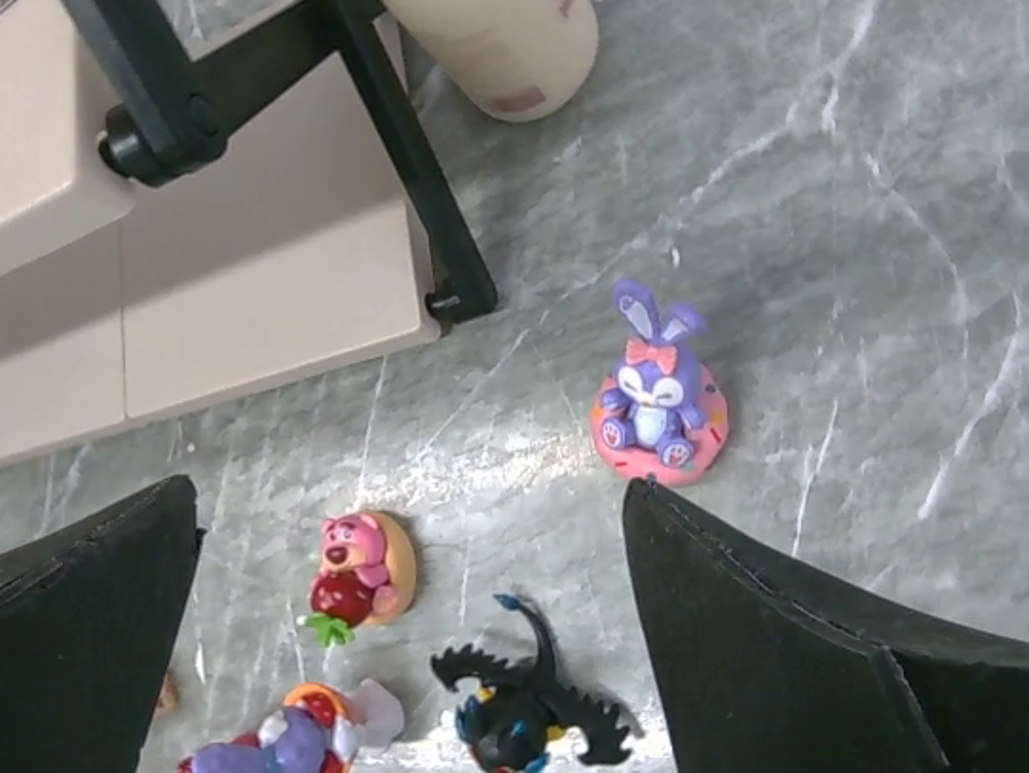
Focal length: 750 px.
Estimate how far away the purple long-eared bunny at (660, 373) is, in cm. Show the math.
Real span ≈ 3.5 cm
Opposite edges: (618, 369), (701, 378)
Span in the image = √((701 - 618)² + (378 - 369)²) = 83 px
Depth = focal length × real span / span in the image = 750 × 3.5 / 83 = 31.6 cm
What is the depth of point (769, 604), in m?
0.08
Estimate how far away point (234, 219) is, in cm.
47.0
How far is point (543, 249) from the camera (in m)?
0.40
